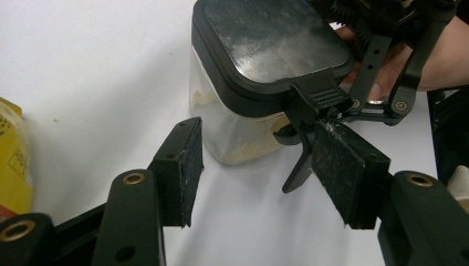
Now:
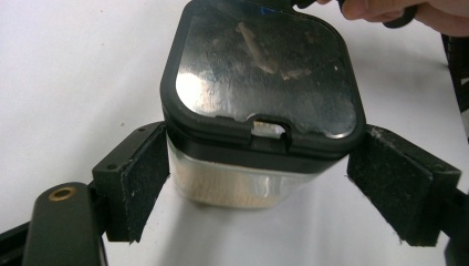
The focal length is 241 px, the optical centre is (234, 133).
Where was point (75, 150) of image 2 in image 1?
[138, 65]
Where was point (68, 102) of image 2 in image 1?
[131, 34]
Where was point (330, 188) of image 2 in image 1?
hidden
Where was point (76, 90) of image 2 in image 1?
[137, 27]
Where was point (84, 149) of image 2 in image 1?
[144, 65]
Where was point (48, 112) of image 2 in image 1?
[117, 38]
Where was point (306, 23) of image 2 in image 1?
moved
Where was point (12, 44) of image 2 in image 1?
out of view
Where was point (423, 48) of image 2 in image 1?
hidden
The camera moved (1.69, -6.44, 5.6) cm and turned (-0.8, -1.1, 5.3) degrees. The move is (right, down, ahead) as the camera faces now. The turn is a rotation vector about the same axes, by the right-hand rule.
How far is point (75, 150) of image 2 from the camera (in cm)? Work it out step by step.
Same point in image 1: (138, 65)
Lens distortion: small
With the camera's turn undone = (138, 65) rotated by (0.8, 1.1, -5.3) degrees = (137, 71)
Shift in y = 71 − 150 = -79 px
Pixels from centre = 71 − 133 = -62 px
Depth = (focal length × move down − pixels from centre × move ahead) ÷ shift = (241 × (-6.44) − (-62) × 5.6) ÷ (-79) = (-1552.04 − (-347.2)) ÷ (-79) = -1204.84 ÷ (-79) = 15.3 cm
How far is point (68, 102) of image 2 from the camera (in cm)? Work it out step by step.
Same point in image 1: (131, 34)
Lens distortion: small
With the camera's turn undone = (131, 34) rotated by (0.8, 1.1, -5.3) degrees = (127, 41)
Shift in y = 41 − 102 = -61 px
Pixels from centre = 41 − 133 = -92 px
Depth = (focal length × move down − pixels from centre × move ahead) ÷ shift = (241 × (-6.44) − (-92) × 5.6) ÷ (-61) = (-1552.04 − (-515.2)) ÷ (-61) = -1036.84 ÷ (-61) = 17.0 cm
